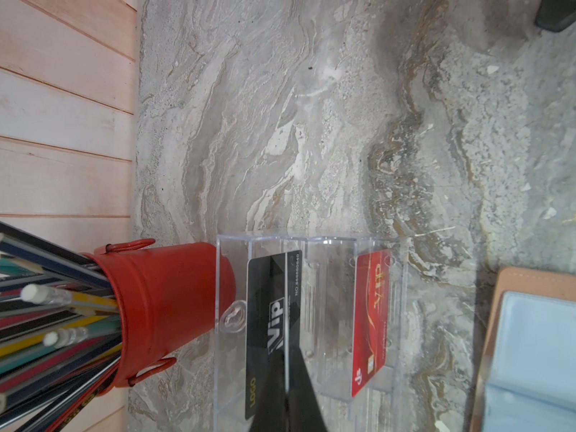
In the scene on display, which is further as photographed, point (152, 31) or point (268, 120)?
point (152, 31)

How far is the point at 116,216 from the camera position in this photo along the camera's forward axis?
1.156 ft

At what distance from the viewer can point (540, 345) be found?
0.145 meters

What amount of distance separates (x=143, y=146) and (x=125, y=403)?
343 millimetres

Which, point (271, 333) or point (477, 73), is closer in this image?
point (271, 333)

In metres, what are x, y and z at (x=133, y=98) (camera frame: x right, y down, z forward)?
(-0.230, -0.163, 0.363)

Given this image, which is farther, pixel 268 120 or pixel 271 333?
pixel 268 120

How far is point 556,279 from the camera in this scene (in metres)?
0.141

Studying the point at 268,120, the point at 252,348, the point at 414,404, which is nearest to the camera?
the point at 252,348

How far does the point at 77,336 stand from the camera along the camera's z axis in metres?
0.118

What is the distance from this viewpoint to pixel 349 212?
20.5 cm

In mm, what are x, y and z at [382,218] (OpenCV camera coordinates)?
(75, 2, 194)

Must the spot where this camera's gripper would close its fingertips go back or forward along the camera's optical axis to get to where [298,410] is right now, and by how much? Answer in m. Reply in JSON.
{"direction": "back", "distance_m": 0.030}

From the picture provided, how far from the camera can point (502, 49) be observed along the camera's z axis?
16.4cm

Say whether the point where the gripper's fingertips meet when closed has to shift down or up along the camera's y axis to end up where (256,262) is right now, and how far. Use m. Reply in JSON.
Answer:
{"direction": "up", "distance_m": 0.029}

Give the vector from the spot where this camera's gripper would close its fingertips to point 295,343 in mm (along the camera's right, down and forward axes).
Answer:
(6, 32, 77)

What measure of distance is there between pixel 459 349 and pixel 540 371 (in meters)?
0.040

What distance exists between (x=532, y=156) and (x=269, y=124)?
0.199m

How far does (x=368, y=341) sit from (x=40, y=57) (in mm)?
432

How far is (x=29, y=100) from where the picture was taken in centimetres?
26.9

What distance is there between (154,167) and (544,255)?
0.377 meters

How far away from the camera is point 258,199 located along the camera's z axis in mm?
244

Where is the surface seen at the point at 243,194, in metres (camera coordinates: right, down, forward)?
(-0.047, -0.020, 0.252)

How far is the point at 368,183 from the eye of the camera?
199 mm

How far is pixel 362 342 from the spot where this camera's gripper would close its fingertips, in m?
0.087

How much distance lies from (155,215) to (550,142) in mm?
372

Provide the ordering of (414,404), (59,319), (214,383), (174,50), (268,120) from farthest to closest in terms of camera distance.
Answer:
(174,50), (214,383), (268,120), (414,404), (59,319)
